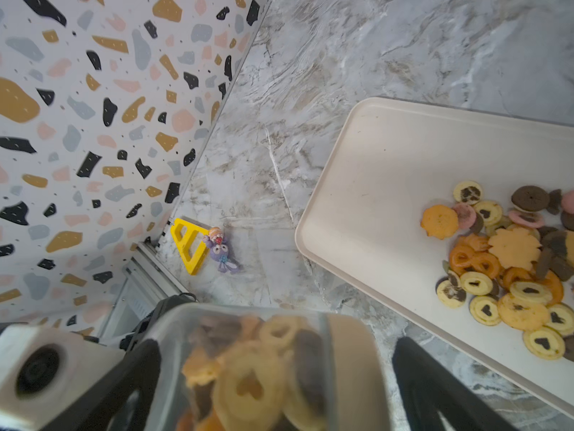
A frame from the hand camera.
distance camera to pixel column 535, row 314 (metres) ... 0.262
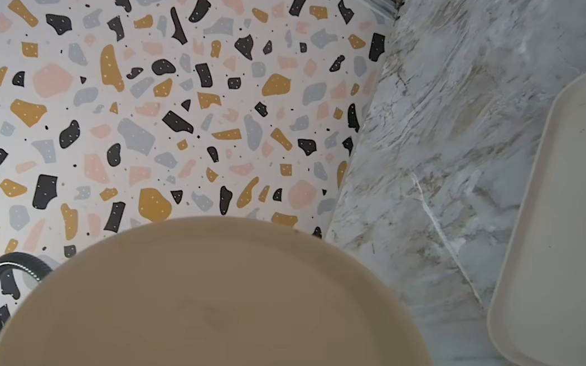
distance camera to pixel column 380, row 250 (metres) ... 0.578
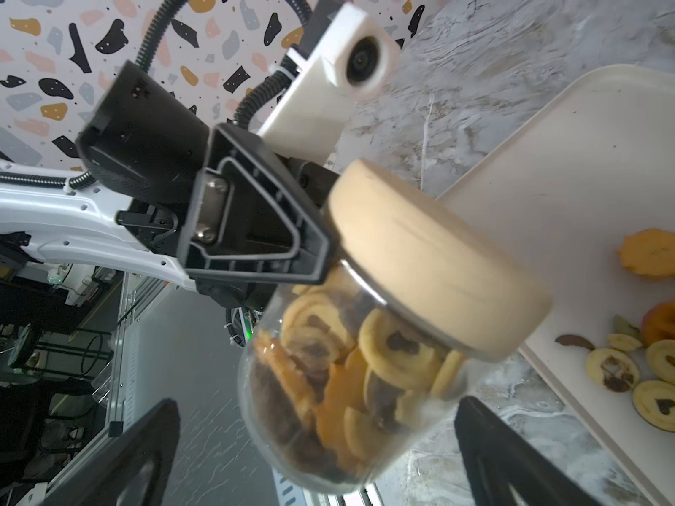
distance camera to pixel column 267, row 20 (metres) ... 0.511
